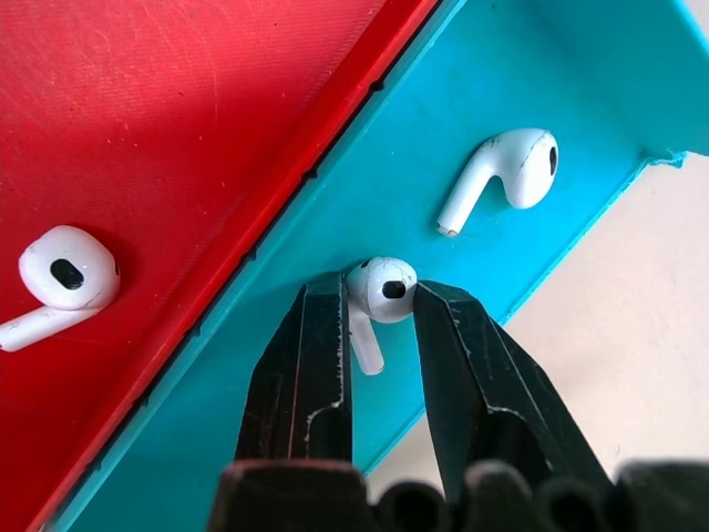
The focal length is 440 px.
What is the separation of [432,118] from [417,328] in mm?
45

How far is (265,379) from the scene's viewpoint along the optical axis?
0.215ft

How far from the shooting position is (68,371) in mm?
95

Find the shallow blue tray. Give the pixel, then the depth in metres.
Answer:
(577, 100), 0.100 metres

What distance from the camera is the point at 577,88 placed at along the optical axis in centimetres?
9.9

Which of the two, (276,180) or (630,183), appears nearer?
(276,180)

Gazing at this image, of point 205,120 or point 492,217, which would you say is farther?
point 492,217

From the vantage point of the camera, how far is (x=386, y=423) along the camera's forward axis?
0.393ft

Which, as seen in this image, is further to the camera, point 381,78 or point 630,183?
point 630,183

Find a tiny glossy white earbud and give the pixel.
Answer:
[379,289]

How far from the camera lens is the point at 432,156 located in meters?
0.098

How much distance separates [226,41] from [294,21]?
1.3 cm

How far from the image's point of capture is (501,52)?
0.092m

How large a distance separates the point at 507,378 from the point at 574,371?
0.080 meters

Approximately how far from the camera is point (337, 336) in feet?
0.233

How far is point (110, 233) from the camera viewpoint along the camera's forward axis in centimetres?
8.9

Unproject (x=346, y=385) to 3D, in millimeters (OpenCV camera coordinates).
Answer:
(-1, 17, 63)

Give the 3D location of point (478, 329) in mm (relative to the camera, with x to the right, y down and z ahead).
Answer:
(21, 11, 73)

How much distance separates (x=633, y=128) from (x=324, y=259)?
8.0cm
